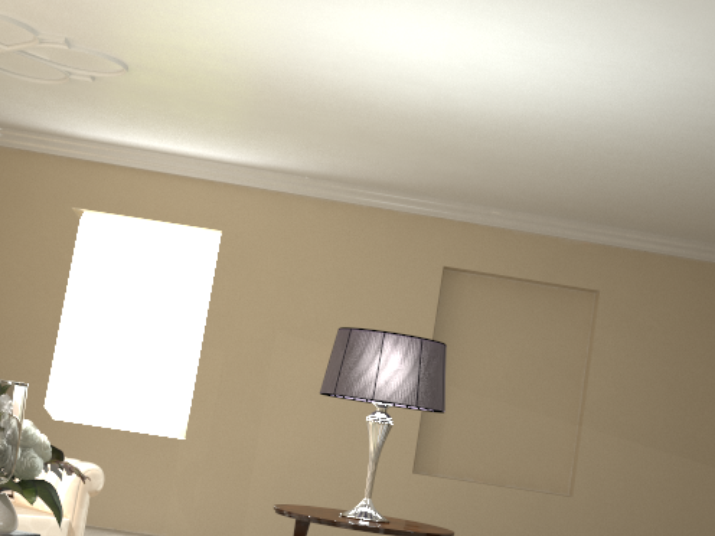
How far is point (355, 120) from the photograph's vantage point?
6.52m

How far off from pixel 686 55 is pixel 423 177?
3.13 metres

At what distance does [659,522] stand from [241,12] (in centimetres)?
462

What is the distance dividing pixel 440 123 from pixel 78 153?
9.70 ft

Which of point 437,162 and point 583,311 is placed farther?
point 583,311

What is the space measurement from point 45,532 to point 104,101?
9.70ft

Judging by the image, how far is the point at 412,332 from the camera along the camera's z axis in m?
8.17

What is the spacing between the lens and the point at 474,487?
8050 mm

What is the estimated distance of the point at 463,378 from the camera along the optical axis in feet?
27.2

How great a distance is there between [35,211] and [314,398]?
214 cm

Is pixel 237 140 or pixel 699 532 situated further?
pixel 699 532

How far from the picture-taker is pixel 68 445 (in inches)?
318

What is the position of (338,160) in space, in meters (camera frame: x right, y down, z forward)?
(-0.11, -0.64, 7.58)

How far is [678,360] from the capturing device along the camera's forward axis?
8.16 metres

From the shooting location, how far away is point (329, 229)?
27.1 ft

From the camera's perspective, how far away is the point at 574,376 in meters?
8.29

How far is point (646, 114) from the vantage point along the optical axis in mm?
5520

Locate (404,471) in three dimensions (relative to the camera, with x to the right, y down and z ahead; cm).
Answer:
(30, 129, 806)

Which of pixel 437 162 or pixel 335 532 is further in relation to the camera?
pixel 335 532

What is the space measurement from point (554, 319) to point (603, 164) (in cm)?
197

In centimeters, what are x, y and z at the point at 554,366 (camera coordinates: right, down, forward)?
(129, 65, 830)
